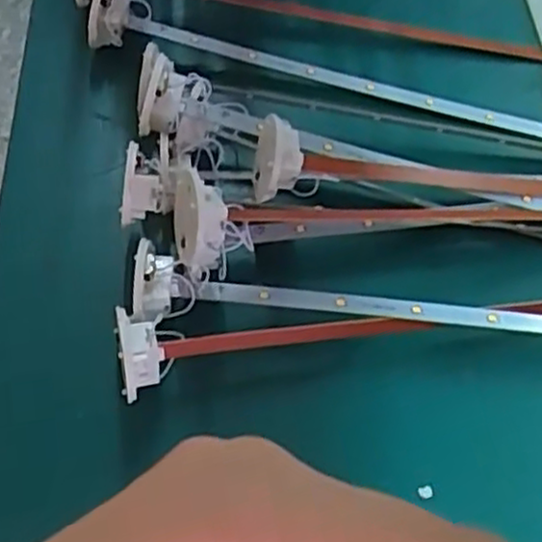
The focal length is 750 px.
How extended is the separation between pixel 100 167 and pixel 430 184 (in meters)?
0.170

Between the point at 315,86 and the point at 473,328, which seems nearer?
the point at 473,328

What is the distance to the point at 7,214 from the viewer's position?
0.384 meters

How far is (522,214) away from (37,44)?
27.8cm

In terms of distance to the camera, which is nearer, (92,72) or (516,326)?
(516,326)

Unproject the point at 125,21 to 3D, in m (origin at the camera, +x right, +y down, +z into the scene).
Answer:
(-0.080, -0.137, 0.402)

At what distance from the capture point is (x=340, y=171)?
1.143ft

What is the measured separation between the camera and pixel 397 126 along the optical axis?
38.7 centimetres

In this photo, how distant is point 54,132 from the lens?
15.79 inches

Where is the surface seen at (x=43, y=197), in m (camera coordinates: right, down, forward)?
(-0.120, -0.039, 0.388)

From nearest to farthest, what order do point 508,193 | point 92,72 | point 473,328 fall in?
point 473,328 < point 508,193 < point 92,72

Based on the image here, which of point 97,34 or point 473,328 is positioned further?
point 97,34

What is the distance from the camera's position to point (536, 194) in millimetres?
370

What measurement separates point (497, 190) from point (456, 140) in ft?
0.133

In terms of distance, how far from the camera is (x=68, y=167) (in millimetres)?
396

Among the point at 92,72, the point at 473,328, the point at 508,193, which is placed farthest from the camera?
the point at 92,72

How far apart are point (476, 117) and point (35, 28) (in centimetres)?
25.3

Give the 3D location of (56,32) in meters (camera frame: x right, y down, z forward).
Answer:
(-0.121, -0.135, 0.413)

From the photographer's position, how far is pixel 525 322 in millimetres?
333

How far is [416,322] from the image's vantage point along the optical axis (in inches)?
13.04

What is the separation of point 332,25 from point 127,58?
11.7cm

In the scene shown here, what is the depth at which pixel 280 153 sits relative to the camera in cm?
32.3

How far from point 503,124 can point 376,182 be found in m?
0.100
